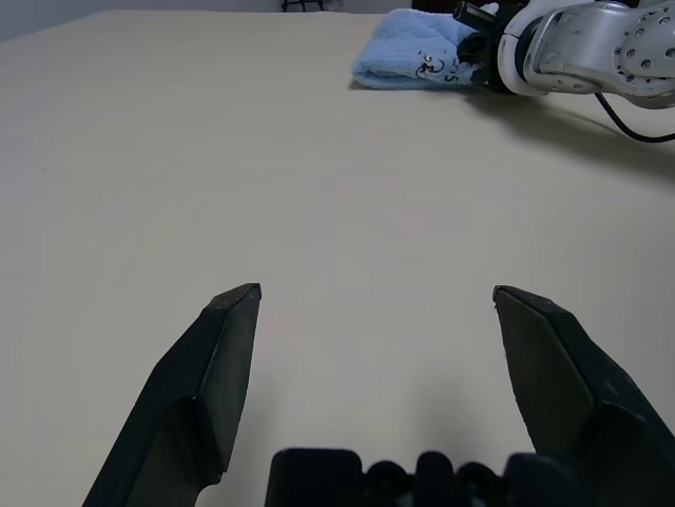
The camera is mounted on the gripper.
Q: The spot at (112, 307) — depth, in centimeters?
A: about 22.9 cm
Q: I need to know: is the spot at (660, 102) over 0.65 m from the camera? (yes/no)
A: no
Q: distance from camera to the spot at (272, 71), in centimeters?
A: about 50.7 cm
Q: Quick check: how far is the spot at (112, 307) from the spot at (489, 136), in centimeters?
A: about 31.4 cm
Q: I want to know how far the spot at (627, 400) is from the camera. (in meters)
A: about 0.073 m
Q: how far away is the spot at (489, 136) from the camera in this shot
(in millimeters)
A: about 354 mm
